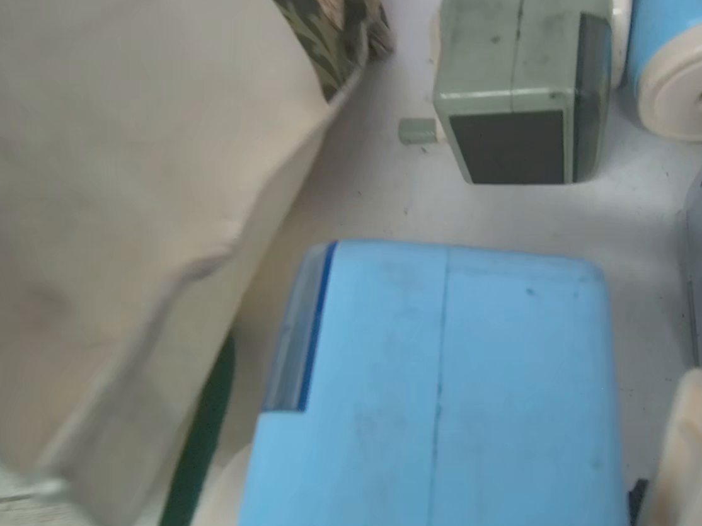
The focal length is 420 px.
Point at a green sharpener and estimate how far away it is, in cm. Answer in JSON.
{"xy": [518, 62], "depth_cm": 14.2}
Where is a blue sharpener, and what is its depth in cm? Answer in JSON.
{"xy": [432, 435], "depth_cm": 6.3}
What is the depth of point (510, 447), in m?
0.062
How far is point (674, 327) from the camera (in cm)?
15.6
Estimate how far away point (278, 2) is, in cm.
13.7
